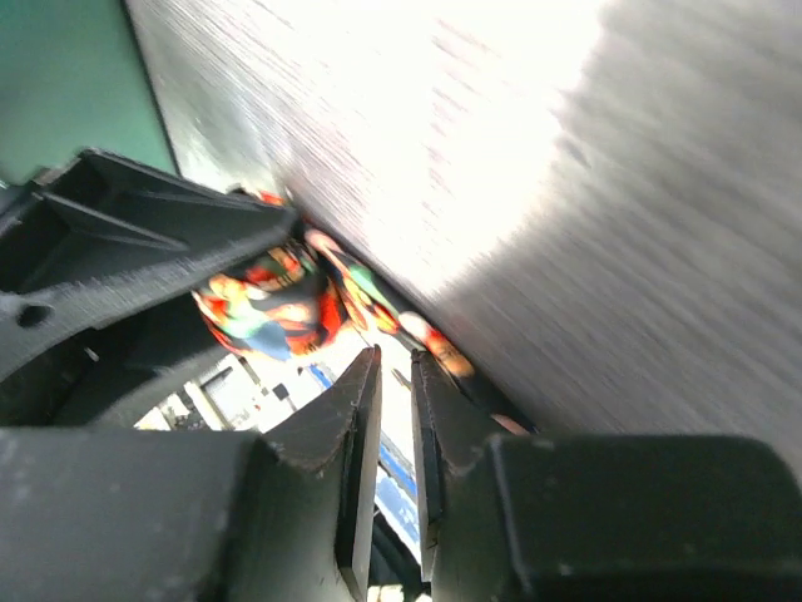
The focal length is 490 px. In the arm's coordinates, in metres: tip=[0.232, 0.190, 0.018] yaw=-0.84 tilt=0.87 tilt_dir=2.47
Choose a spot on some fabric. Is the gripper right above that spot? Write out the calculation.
Fabric: pixel (282, 306)
Going straight down, the gripper lands at: (409, 347)
Gap right in the picture ~ -0.039 m
Gap up in the picture ~ -0.001 m
Picture right, in the arm's axes = (cos(yaw), sin(yaw)) = (cos(-0.84), sin(-0.84)) = (0.667, -0.745)
Picture up, in the arm's axes = (-sin(yaw), cos(yaw)) = (0.745, 0.667)
Move = gap right * picture right + gap up * picture up = -0.039 * (0.667, -0.745) + (-0.001) * (0.745, 0.667) = (-0.027, 0.028) m
Target = tip + move = (0.232, 0.190) + (-0.027, 0.028) = (0.205, 0.218) m
Distance to move = sqrt((-0.027)**2 + 0.028**2) = 0.039 m
Lined up (within 0.02 m)? 0.039 >= 0.02, so no
